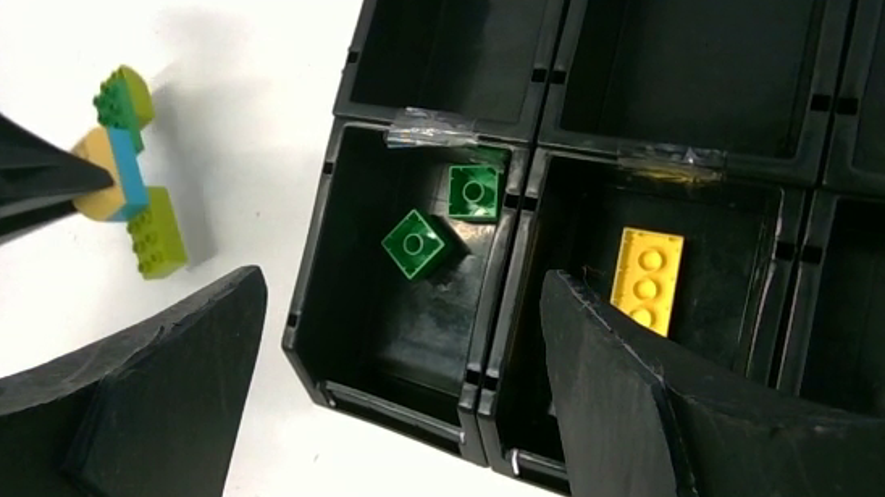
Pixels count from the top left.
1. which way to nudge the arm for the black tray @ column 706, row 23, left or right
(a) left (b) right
b
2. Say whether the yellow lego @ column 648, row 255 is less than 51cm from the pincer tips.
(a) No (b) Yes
b
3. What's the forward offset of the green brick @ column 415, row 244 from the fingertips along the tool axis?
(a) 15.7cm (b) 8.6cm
a
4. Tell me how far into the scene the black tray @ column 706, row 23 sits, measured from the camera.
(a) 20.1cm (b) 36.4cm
b
